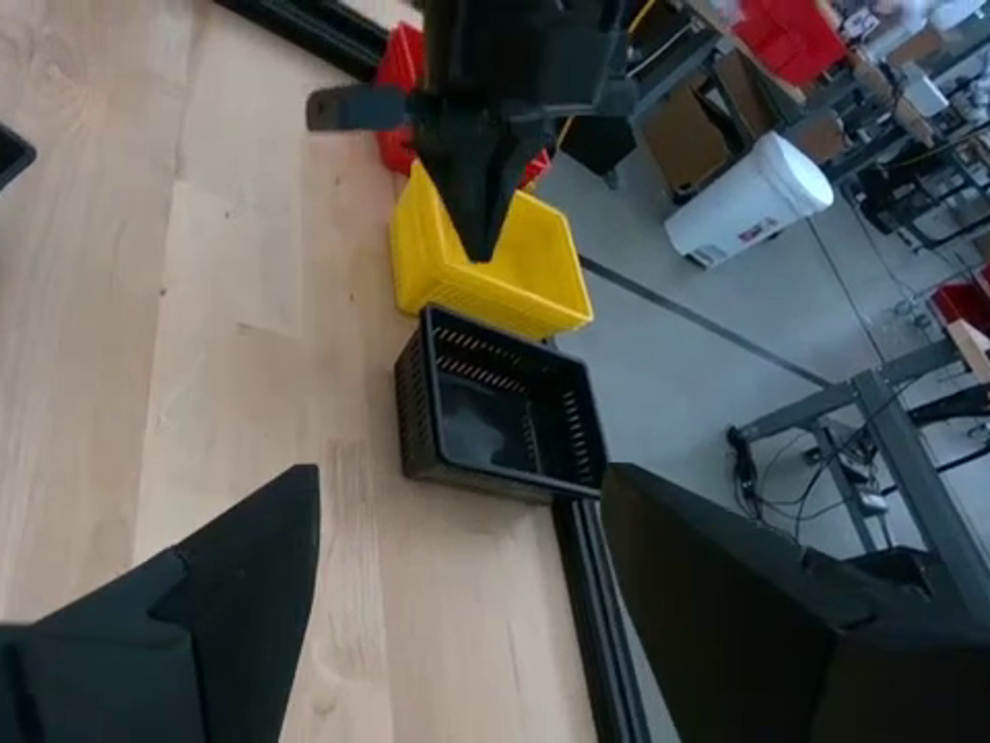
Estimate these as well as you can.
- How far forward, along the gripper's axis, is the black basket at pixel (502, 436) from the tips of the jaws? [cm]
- 35.0 cm
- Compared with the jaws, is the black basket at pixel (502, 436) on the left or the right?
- right
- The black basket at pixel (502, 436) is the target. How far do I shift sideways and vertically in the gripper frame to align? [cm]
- 6.5 cm right, then 16.0 cm down
